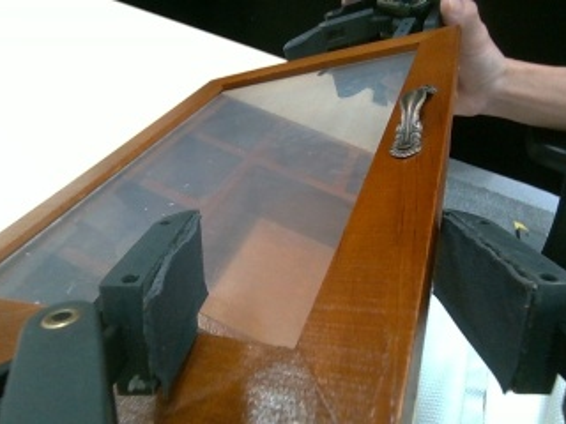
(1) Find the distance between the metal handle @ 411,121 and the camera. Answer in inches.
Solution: 6.1 inches
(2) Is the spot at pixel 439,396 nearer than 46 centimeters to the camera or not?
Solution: yes
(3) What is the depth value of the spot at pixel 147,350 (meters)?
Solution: 0.068 meters
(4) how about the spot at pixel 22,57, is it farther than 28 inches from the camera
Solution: no
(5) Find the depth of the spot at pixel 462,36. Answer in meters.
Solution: 0.320 meters
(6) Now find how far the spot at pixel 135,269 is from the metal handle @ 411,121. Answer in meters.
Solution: 0.125 meters
